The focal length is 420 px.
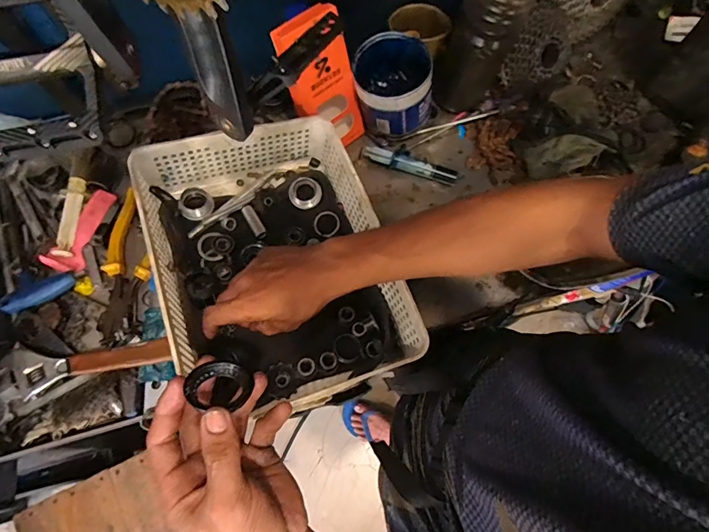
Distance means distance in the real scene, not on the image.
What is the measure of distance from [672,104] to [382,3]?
46.0 cm

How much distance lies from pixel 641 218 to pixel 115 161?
61.5 centimetres

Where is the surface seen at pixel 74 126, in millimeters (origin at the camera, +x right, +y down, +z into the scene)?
(-178, -89, 268)

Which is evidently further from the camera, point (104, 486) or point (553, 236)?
point (104, 486)

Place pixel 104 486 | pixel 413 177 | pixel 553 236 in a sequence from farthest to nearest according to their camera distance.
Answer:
pixel 104 486 > pixel 413 177 > pixel 553 236

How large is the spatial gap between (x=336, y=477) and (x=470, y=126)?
3.531 feet

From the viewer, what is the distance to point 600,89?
2.177 feet

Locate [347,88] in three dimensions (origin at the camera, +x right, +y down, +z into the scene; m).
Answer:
(-0.009, -0.228, 0.542)

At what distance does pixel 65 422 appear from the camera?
19.19 inches

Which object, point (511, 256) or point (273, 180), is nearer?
point (511, 256)

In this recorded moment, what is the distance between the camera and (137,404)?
0.491 m

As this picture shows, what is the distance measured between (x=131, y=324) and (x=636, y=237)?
52.1 centimetres

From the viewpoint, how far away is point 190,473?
308 mm

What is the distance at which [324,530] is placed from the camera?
1.185 metres

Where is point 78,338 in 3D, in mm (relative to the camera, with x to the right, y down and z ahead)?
(-341, 89, 522)

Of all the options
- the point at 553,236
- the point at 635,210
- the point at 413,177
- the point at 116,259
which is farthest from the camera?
the point at 413,177

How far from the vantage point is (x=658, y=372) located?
0.225 meters

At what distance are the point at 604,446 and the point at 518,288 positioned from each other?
358 mm

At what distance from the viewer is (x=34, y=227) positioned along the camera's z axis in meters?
0.563

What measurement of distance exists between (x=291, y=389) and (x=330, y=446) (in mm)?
915

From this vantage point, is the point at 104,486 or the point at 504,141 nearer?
the point at 504,141

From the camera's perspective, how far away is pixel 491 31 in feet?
1.613

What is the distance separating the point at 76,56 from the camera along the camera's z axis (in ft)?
0.837
